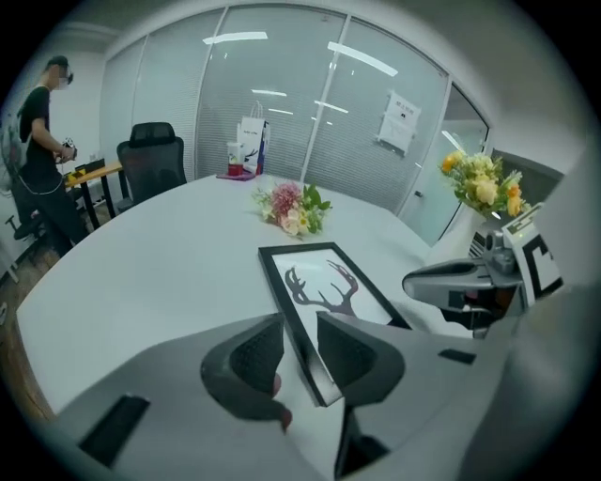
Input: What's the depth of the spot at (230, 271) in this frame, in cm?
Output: I'd say 17.9cm.
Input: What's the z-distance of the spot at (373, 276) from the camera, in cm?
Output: I'd estimate 24.5cm.
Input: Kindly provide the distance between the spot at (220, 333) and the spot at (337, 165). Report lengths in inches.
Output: Around 50.9in, point to point.
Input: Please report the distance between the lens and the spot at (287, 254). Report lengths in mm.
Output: About 224mm from the camera.
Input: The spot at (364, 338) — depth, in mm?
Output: It's 63mm away.
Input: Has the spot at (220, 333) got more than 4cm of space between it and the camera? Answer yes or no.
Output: yes
